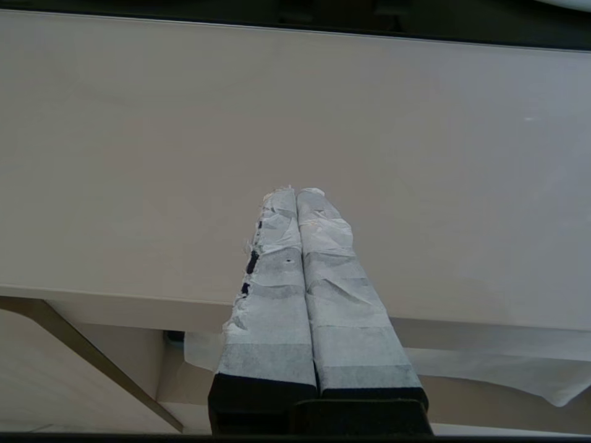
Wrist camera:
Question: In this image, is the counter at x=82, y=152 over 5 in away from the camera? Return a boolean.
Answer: True

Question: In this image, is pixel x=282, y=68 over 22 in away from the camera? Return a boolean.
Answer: False

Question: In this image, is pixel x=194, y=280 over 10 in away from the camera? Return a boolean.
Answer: False

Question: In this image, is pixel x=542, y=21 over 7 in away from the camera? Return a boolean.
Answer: True

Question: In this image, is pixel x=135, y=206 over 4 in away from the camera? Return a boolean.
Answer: True

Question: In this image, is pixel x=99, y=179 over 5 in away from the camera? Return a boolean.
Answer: True

